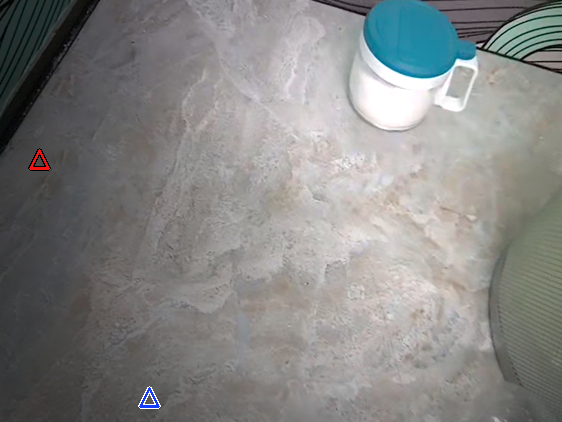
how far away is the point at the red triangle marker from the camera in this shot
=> Estimated at 15.6 inches.
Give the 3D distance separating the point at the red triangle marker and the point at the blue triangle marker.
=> approx 7.8 inches
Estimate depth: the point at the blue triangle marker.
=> Looks like 12.7 inches.
